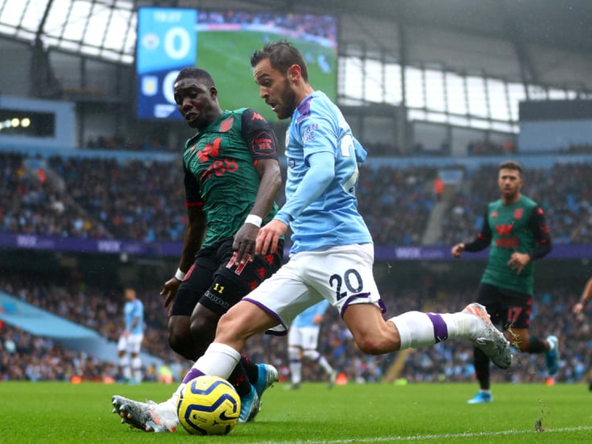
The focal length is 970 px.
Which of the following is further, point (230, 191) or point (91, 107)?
point (91, 107)

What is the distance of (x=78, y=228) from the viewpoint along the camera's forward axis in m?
35.7

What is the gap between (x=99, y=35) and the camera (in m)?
43.9

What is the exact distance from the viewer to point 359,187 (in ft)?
135

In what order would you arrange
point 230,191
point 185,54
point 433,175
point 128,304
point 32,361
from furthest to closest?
1. point 433,175
2. point 185,54
3. point 32,361
4. point 128,304
5. point 230,191

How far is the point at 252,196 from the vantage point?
6346mm

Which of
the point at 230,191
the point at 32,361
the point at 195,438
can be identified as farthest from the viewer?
the point at 32,361

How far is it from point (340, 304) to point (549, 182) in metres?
35.9

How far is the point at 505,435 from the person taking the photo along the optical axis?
17.9 ft

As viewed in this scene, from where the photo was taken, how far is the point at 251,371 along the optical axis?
6.74 metres

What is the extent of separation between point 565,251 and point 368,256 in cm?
3163

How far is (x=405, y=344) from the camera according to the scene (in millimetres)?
5296

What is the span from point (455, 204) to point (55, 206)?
16.0m

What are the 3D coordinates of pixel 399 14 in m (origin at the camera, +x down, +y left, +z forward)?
(-9.53, -4.78, 44.62)

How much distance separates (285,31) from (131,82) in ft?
29.3

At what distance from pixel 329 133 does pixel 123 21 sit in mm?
40349

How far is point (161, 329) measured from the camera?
3461 centimetres

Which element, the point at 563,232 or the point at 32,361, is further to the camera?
the point at 563,232

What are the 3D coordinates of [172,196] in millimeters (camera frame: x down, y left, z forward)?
(-1050, 5005, 39042)

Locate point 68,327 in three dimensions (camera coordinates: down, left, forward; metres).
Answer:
(3.61, 7.82, 32.94)

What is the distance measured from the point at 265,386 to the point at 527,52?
136ft

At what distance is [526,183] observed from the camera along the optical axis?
130 feet

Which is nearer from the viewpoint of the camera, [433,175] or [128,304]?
[128,304]
